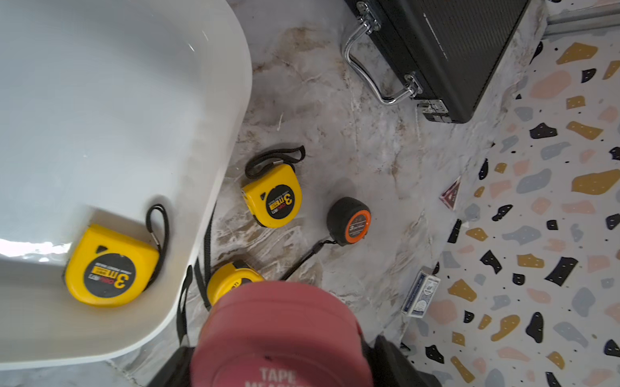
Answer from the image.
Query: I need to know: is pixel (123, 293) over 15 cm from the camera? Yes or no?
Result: Yes
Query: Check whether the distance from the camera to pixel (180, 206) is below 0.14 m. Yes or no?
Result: No
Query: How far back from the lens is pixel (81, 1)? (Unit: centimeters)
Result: 16.9 cm
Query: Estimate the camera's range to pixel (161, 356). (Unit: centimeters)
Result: 27.1 cm
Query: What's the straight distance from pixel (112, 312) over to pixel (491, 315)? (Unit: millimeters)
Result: 673 mm
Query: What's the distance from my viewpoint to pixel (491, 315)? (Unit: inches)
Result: 23.0 in
